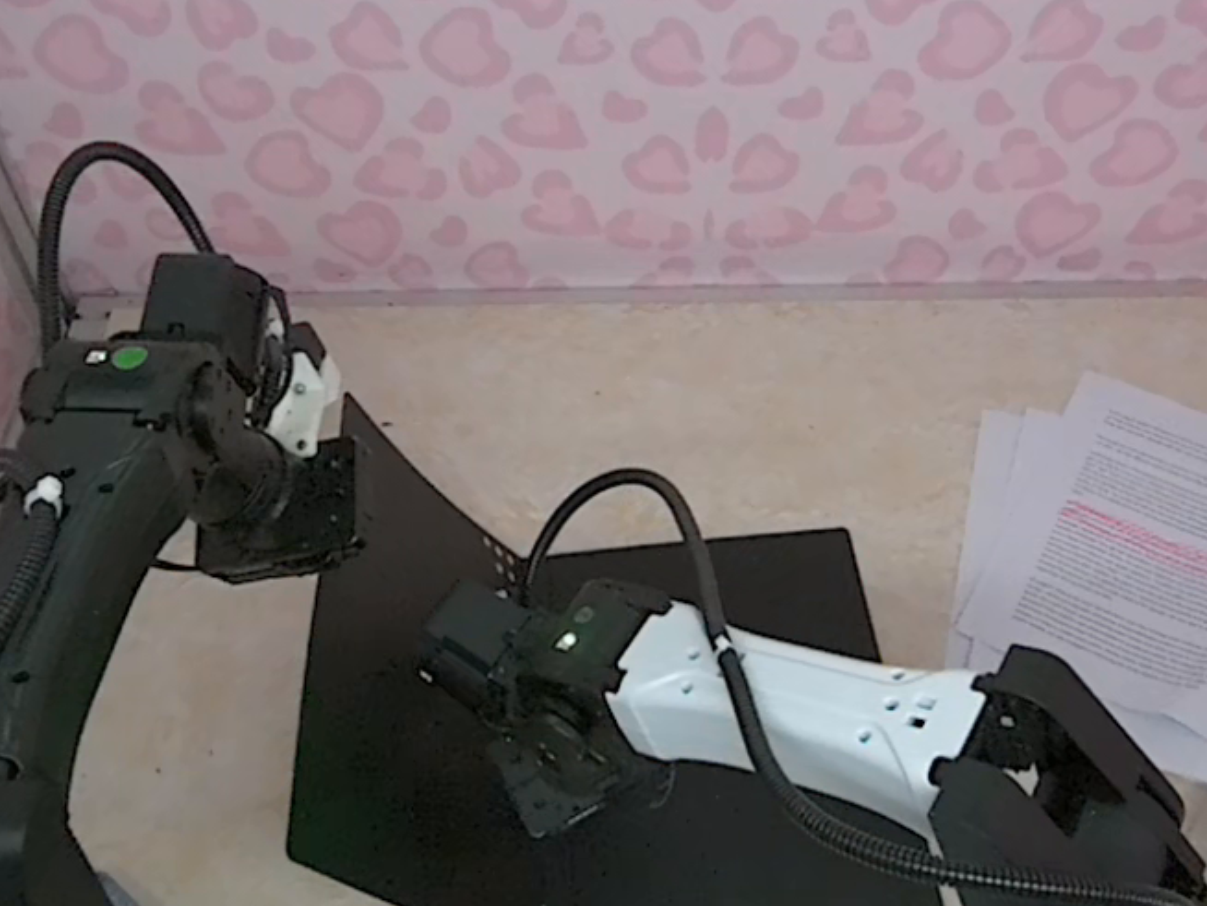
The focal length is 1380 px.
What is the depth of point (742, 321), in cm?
122.2
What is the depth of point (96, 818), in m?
0.924
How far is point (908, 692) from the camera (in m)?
0.592
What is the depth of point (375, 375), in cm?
119.7
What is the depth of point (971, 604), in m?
1.029
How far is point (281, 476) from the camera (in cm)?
72.6
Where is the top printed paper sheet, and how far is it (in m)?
(1180, 545), 1.067 m
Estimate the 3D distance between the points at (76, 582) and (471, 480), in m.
0.592
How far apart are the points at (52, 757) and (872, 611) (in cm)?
66.4
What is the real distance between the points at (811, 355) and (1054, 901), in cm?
69.9
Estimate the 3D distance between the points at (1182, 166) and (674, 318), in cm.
44.8
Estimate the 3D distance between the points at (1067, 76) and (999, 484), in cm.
32.9
